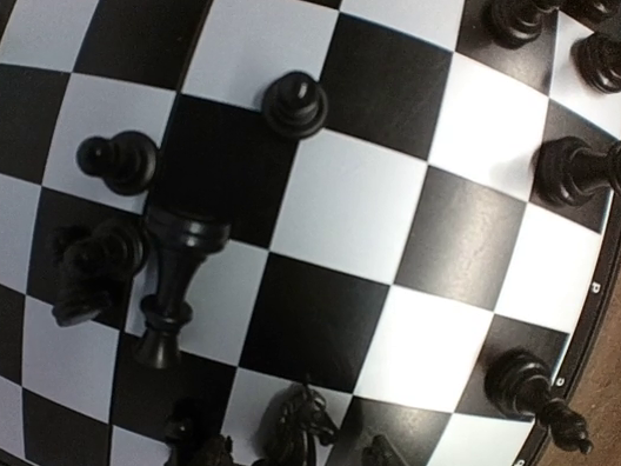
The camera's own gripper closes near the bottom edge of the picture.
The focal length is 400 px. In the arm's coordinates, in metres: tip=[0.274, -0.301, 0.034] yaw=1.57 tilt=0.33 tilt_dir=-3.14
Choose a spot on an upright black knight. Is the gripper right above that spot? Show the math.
Upright black knight: pixel (289, 448)
Where the gripper would land: (298, 454)
Offset right in the picture ≈ -0.003 m
Offset up in the picture ≈ 0.002 m
Picture right, in the arm's axes = (cos(yaw), sin(yaw)) = (cos(1.57), sin(1.57)) = (0.001, 1.000)
Picture up, in the arm's axes = (-sin(yaw), cos(yaw)) = (-1.000, 0.001)
Move = offset right · picture right + offset up · picture up = -0.003 · (0.001, 1.000) + 0.002 · (-1.000, 0.001) = (-0.002, -0.003) m
Target = tip + move = (0.274, -0.301) + (-0.002, -0.003) = (0.272, -0.304) m
Length of the move = √((-0.002)² + (-0.003)²) = 0.004 m
Lined up (within 0.02 m)? 0.004 < 0.02, so yes
